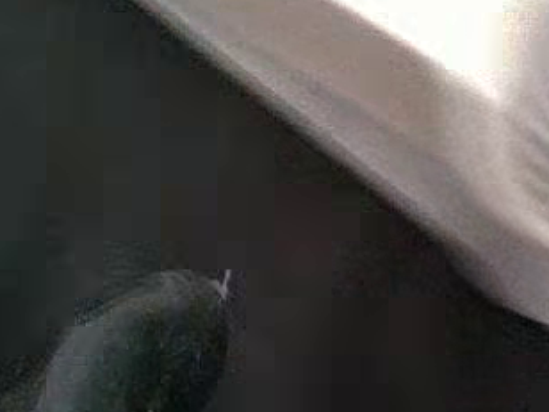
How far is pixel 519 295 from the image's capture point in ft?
0.47

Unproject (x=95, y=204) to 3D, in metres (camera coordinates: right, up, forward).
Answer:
(-0.046, 0.000, 0.193)

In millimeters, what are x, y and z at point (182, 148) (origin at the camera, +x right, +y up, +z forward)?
(-23, 14, 193)

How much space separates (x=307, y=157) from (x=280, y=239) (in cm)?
2.2

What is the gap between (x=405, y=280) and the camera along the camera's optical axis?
0.526 ft

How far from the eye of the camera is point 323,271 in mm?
170

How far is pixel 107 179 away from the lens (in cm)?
19.5

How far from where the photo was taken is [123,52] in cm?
20.4

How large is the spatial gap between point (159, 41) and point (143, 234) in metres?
0.05

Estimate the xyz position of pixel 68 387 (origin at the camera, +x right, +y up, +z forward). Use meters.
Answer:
(-0.019, -0.017, 0.067)

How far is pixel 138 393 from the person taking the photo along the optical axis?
7.1cm

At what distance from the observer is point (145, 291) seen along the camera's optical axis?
0.293ft

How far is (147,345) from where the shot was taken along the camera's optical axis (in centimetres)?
7.7

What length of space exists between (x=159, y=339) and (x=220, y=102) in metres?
0.12

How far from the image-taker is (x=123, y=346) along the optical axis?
2.91 inches
